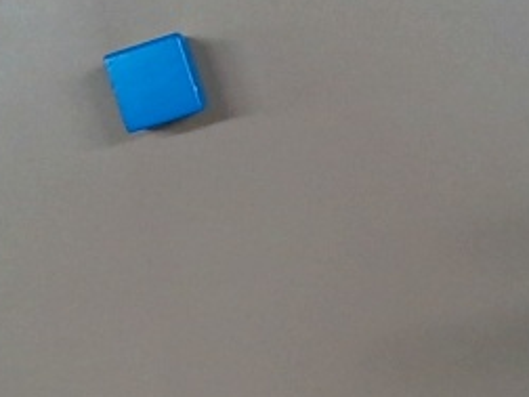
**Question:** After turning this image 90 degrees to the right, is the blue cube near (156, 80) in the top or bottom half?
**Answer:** top

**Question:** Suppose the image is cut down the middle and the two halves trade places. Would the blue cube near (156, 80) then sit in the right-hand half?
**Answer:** yes

